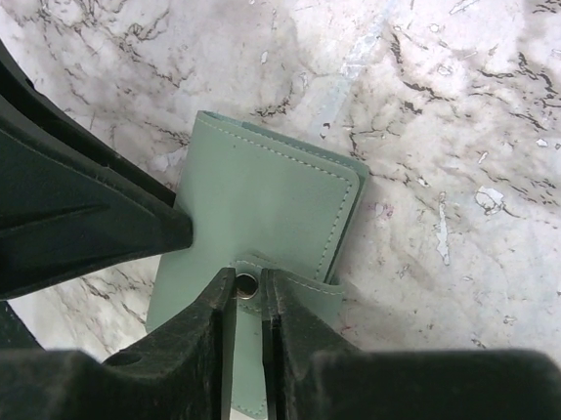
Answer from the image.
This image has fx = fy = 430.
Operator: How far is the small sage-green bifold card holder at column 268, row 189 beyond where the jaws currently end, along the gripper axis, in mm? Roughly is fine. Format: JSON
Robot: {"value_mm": 26}
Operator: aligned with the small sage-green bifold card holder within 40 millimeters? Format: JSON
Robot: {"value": true}
